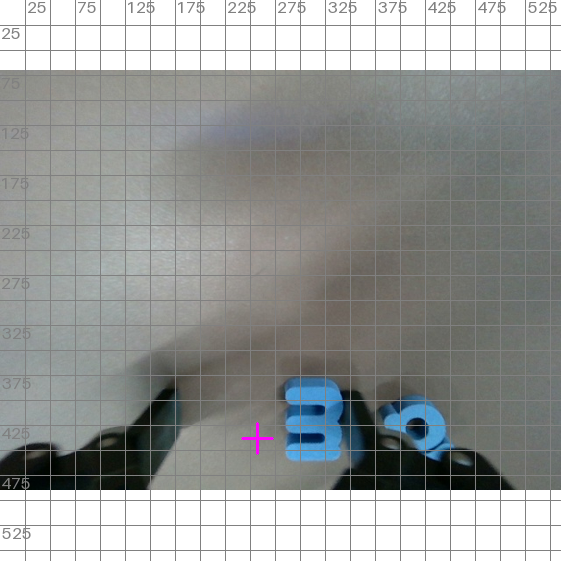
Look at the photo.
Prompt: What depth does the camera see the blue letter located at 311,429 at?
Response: 14.5 centimetres

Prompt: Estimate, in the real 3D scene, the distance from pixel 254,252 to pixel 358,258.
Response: 4.1 centimetres

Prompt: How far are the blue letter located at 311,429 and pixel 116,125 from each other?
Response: 14.2 centimetres

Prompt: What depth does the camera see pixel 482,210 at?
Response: 12.9 centimetres

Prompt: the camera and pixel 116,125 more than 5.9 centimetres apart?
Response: Yes

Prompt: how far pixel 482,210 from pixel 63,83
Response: 15.9 centimetres

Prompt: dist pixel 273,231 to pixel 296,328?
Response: 4.1 centimetres

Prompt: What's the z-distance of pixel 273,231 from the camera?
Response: 13.1 centimetres

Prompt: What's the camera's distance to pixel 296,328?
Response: 14.1 centimetres

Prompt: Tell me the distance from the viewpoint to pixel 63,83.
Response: 11.8 centimetres

